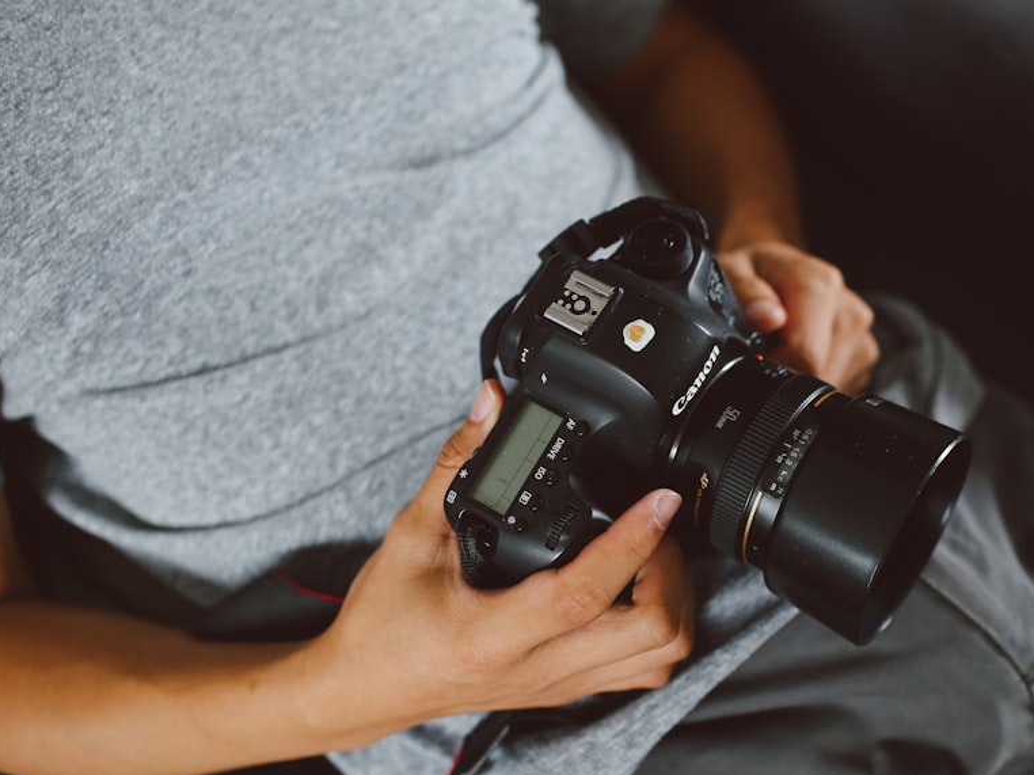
Can you estimate how wide the camera lens at column 818, row 490 actually is? No need to be exact. Say it as you would aloud.
Answer: Seven centimetres
Need to know how long the lens focus ring at column 755, row 460 is before moving on. No need to be exact. Say it as you would aloud.
Answer: Seven centimetres
How far into the scene is the camera lens at column 818, row 490, counting from the camera? No need to be exact. Say it as you would aloud.
Answer: Forty-seven centimetres
